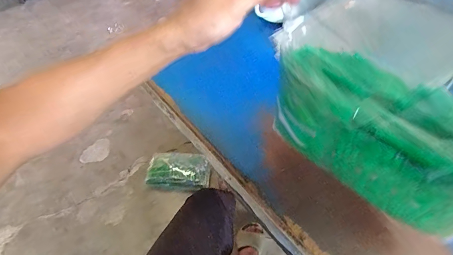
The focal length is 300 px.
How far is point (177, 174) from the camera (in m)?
1.310
